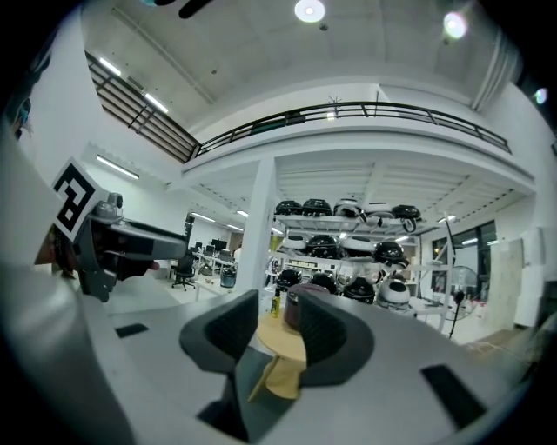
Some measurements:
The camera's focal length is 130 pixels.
Input: Depth estimate for the point at <293, 306>, please.
Output: Roughly 0.62 m.
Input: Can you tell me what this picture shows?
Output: A fisheye view from a gripper over a pale table shows its two dark jaws in front of a small wooden-looking stand, with shelves of black and white rounded objects behind in a bright, high-ceilinged room.
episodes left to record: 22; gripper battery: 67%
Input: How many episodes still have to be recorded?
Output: There are 22 episodes left to record.
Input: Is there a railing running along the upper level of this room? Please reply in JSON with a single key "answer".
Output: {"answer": "yes"}
Input: From this vantage point, how far off is pixel <278, 255>?
Output: About 1.36 m from the camera.
Input: For this image, determine the depth of pixel <346, 226>.
Output: Approximately 1.48 m.
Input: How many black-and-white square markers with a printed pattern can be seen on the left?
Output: There is one patterned square marker on the left.
Input: What's the straight distance from the point at <293, 306> over to pixel <264, 135>?
Output: Close to 2.02 m.
